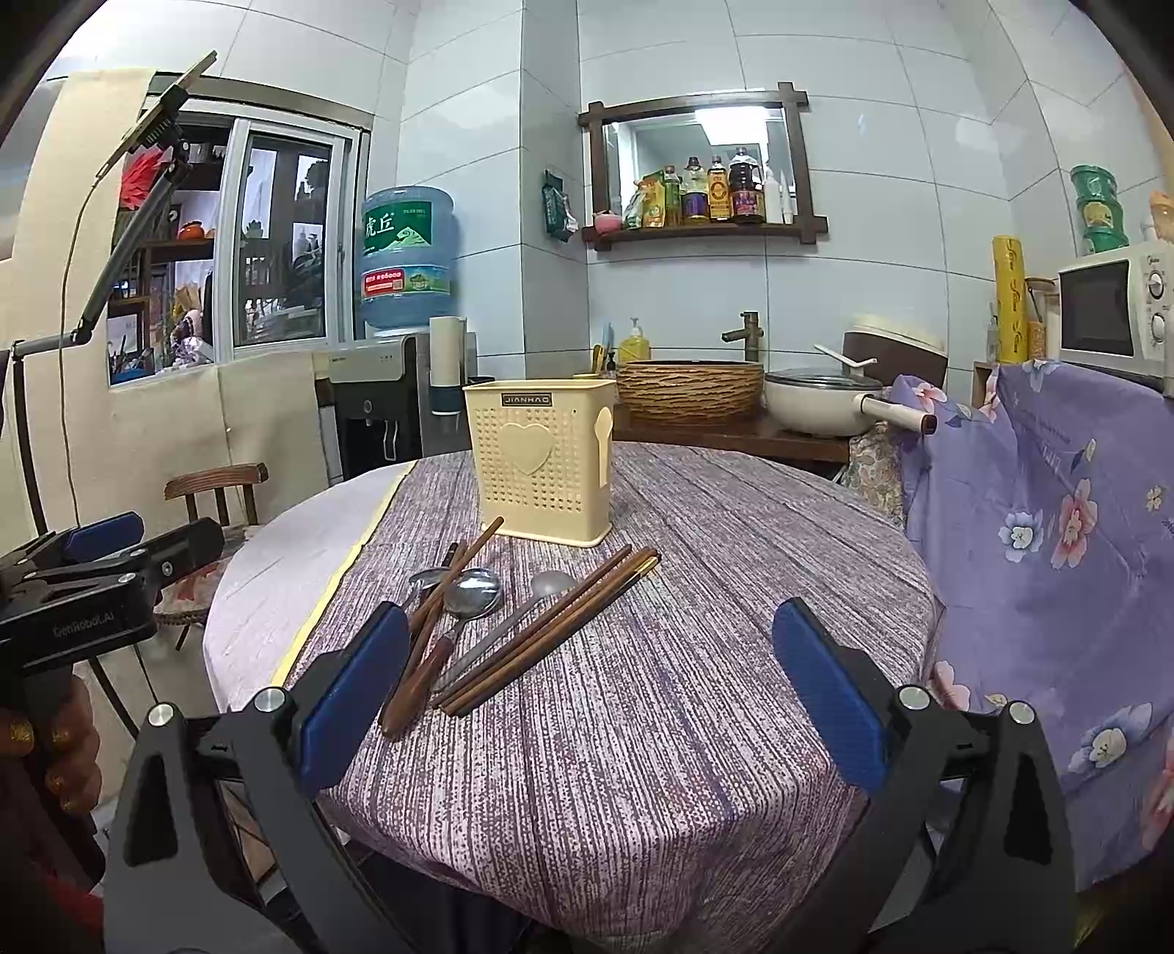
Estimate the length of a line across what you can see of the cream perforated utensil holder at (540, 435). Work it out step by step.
Real size ≈ 15.7 cm
Edges: (540, 380), (540, 539)
Apparent size = 539 - 380 = 159 px
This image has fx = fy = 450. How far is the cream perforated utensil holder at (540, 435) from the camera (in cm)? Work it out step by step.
Depth = focal length * real size / apparent size = 450 * 15.7 / 159 = 44.4 cm
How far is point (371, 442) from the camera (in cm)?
110.3
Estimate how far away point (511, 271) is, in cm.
108.5
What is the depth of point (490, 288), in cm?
112.1
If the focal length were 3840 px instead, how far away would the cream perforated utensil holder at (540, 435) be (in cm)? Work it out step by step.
Depth = focal length * real size / apparent size = 3840 * 15.7 / 159 = 379.2 cm
